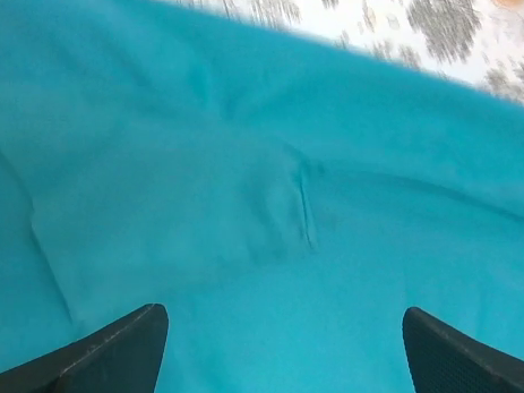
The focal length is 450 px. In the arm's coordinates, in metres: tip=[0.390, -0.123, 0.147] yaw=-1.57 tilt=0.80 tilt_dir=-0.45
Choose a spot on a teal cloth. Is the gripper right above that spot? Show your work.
Teal cloth: pixel (288, 189)
Going straight down, the gripper lands at: (202, 262)
Offset right in the picture ≈ 0.052 m
Offset up in the picture ≈ 0.040 m
Picture right, in the arm's axes = (cos(yaw), sin(yaw)) = (cos(-1.57), sin(-1.57)) = (0.001, -1.000)
Picture up, in the arm's axes = (-sin(yaw), cos(yaw)) = (1.000, 0.001)
Move = offset right * picture right + offset up * picture up = 0.052 * (0.001, -1.000) + 0.040 * (1.000, 0.001) = (0.040, -0.052) m
New position = tip + move = (0.390, -0.123) + (0.040, -0.052) = (0.430, -0.175) m
Distance to move = sqrt(0.040^2 + (-0.052)^2) = 0.066 m
Lined up (within 0.02 m)? 0.066 >= 0.02, so no
